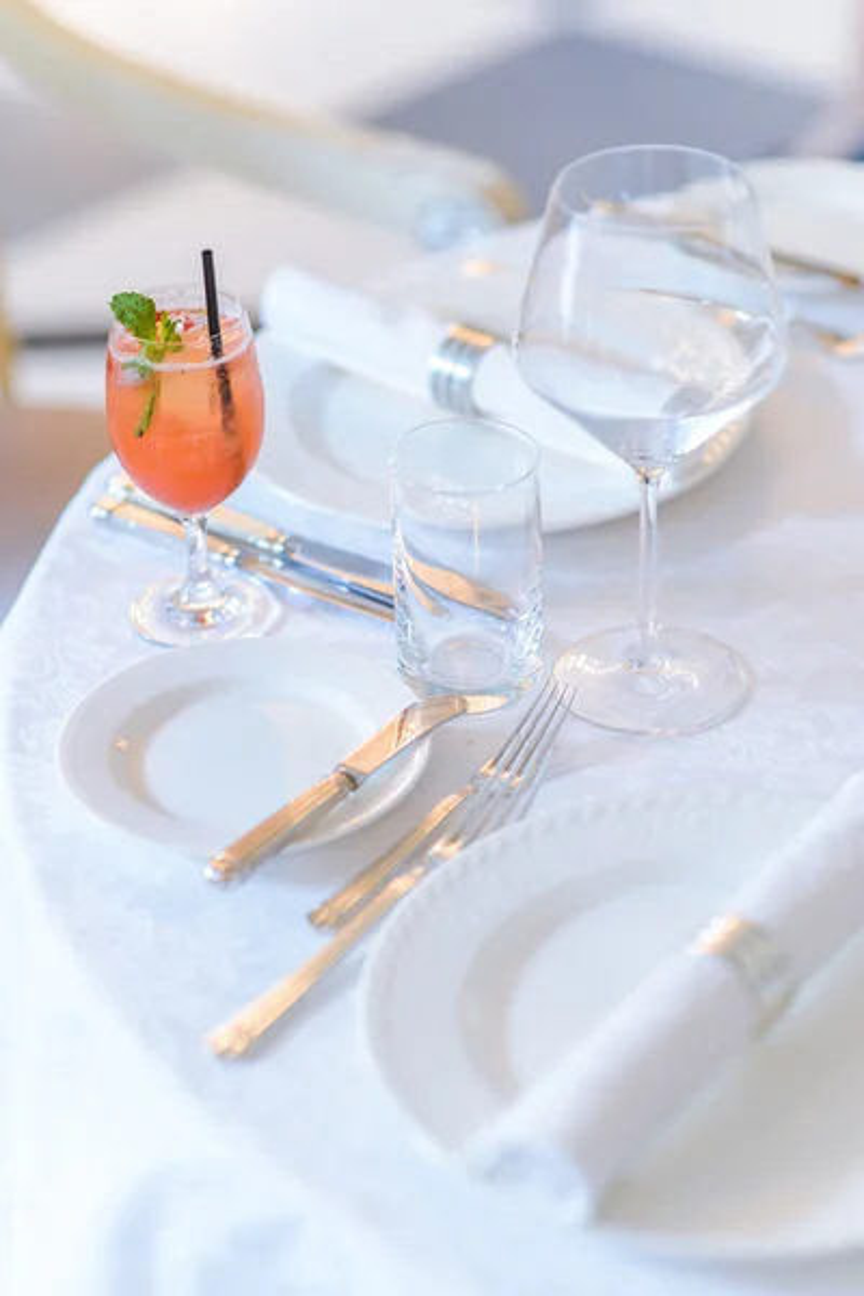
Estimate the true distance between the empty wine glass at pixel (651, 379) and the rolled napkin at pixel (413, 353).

Roughly 196 millimeters.

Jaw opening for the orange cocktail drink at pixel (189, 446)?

It's about 62 millimeters across.

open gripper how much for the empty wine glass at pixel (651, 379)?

Best guess: 100 millimeters.

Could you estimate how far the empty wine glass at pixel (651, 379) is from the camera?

Roughly 1105 millimeters.

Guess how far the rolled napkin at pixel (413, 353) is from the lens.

It's about 1273 millimeters away.

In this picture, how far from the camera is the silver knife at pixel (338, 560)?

It's 1187 millimeters away.

